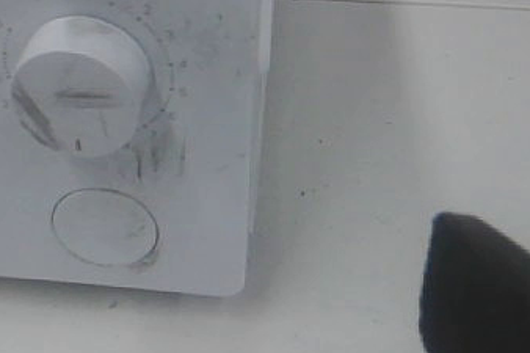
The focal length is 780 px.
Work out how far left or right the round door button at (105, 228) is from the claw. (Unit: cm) 2.7 left
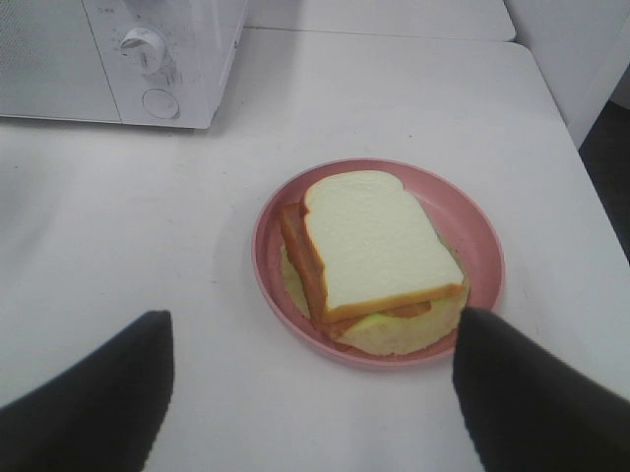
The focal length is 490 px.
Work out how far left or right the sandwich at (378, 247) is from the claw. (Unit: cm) 5.4 right
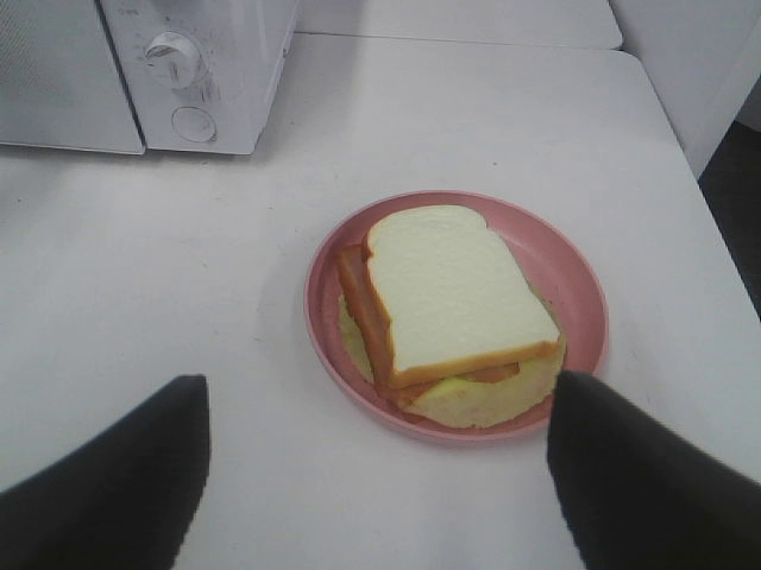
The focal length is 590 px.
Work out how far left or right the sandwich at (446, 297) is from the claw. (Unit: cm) 4.7 right
